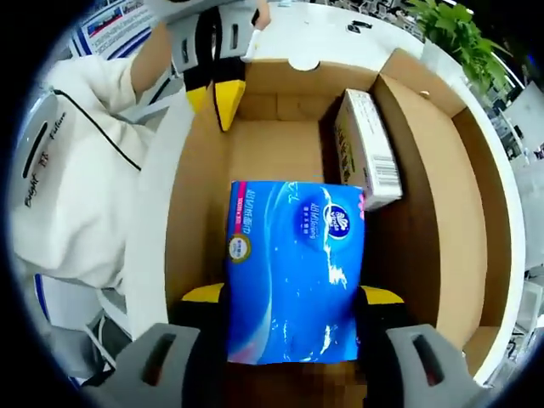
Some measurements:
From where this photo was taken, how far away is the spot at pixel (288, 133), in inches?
7.9 inches.

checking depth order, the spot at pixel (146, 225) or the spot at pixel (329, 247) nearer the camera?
The spot at pixel (329, 247).

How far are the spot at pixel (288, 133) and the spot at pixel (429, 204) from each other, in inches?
6.6 inches.

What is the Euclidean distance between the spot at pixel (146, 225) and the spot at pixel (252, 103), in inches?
7.4 inches.

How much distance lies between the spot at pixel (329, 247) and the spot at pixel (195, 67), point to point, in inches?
6.9 inches.

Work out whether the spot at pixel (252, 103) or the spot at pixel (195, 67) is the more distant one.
The spot at pixel (252, 103).

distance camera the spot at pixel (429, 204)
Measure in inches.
3.5 inches.

